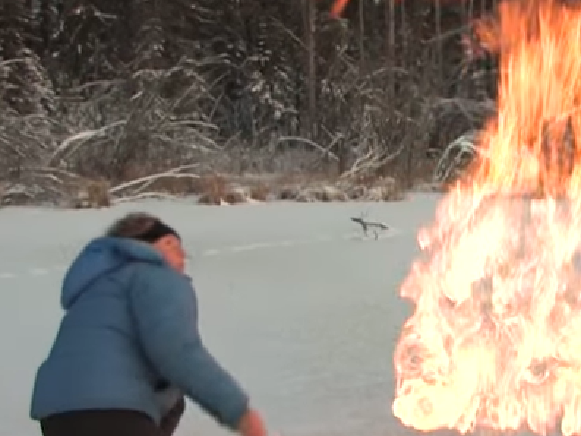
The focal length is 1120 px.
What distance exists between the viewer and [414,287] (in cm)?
363

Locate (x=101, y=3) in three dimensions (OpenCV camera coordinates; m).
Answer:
(-2.73, -3.11, 16.09)

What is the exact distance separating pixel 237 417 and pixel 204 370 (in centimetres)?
13

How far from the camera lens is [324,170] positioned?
16.5 metres

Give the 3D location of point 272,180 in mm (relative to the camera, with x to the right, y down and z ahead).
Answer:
(-239, -502, 15126)

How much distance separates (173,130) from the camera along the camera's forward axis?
15.0 m

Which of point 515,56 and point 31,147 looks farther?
point 31,147

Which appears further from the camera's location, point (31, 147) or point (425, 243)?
point (31, 147)

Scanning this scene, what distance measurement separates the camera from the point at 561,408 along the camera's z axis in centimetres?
359

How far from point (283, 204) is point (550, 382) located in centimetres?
974

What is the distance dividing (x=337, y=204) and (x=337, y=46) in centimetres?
849

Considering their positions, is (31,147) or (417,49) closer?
(31,147)

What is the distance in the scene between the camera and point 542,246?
13.3ft

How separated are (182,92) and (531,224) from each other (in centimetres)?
1229

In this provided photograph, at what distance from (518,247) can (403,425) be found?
115 centimetres

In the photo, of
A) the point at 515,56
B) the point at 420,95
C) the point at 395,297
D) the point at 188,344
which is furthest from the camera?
the point at 420,95

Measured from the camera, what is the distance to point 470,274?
11.7ft

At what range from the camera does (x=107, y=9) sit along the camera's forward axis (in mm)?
16314

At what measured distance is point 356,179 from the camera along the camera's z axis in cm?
1515

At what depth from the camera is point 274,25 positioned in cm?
2258

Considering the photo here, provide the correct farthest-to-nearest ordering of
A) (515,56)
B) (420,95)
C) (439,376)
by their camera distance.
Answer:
(420,95) > (515,56) > (439,376)

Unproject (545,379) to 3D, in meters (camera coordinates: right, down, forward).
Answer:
(0.78, 0.50, 3.54)

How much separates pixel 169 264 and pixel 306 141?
14.7m
